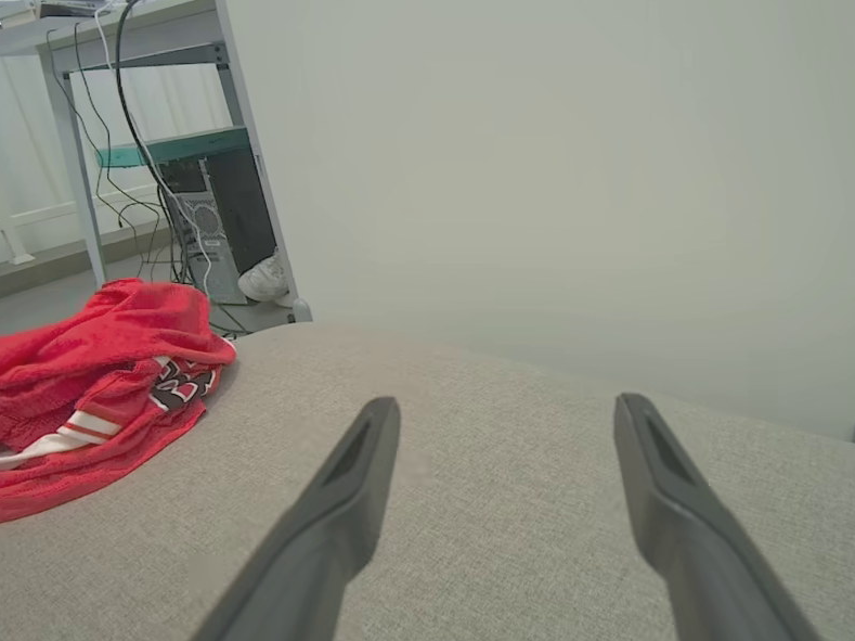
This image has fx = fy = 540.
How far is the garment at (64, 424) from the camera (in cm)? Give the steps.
Physical span ≈ 12.1 cm
Opposite edges: (25, 332), (92, 491)
Span in pixels = √((92 − 25)² + (491 − 332)²) = 173 px
Distance from the camera = focal length × physical span / span in pixels = 540 × 12.1 / 173 = 37.8 cm
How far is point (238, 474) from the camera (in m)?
0.35
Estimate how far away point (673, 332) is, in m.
0.68
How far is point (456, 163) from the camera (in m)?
0.74
